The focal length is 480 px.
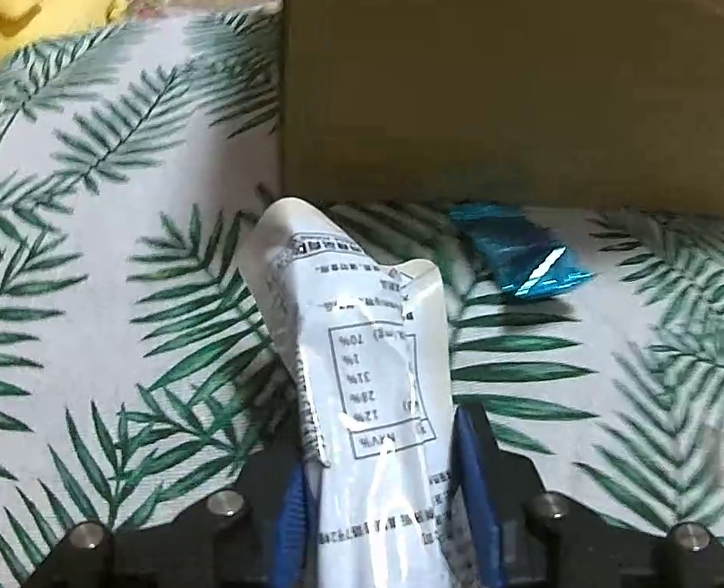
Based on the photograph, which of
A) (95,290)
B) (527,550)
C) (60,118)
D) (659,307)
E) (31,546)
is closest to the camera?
(527,550)

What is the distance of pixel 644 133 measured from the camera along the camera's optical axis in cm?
16.9

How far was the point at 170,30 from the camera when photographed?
0.900ft

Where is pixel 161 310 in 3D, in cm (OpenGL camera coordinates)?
(-7.1, -0.6, -15.8)

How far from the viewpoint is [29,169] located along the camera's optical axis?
0.189 m

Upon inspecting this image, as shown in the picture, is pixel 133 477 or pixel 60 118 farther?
pixel 60 118

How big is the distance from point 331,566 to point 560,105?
0.165m

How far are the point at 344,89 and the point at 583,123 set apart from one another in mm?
95

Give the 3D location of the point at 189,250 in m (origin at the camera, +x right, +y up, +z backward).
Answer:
(-0.066, 0.017, -0.173)

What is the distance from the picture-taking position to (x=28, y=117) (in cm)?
21.2

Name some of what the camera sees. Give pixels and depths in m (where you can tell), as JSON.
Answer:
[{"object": "yellow plush toy", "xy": [28, 4]}, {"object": "brown cardboard box", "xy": [514, 73], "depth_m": 0.143}, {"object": "long white snack pouch", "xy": [375, 443], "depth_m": 0.092}, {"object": "blue wrapper", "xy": [521, 257], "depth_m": 0.174}]

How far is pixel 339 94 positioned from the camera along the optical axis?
0.483 ft

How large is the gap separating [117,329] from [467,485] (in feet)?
0.415

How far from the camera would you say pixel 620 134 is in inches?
6.67

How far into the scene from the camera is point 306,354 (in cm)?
9.5

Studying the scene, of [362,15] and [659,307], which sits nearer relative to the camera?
[362,15]

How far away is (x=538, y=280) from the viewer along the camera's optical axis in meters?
0.163

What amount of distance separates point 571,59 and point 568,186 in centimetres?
7.2
